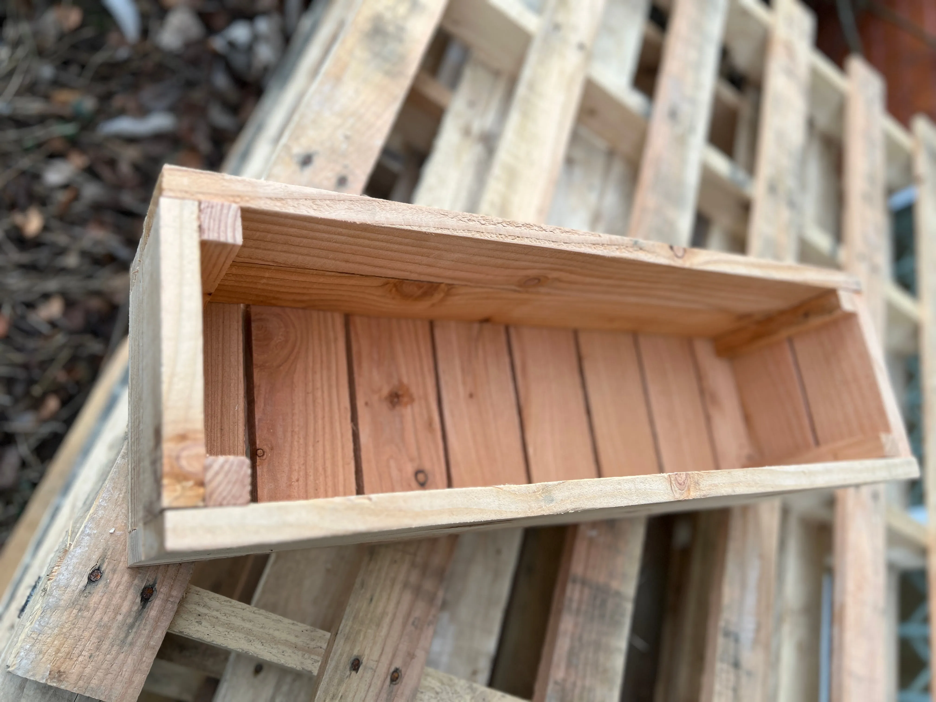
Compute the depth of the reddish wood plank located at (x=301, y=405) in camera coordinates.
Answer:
about 101.2 centimetres
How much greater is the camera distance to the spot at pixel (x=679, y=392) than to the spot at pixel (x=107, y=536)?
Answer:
about 32.9 centimetres
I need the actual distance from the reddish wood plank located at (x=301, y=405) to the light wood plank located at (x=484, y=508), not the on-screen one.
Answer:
about 25.7 centimetres
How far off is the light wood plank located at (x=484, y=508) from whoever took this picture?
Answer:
about 84.4 centimetres
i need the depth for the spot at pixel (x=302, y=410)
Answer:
about 101.1 centimetres
